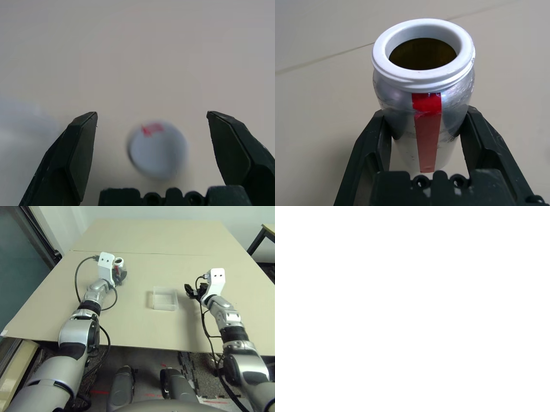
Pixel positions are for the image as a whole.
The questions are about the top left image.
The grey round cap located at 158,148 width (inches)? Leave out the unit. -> 2.0
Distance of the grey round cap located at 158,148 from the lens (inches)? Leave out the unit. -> 6.5
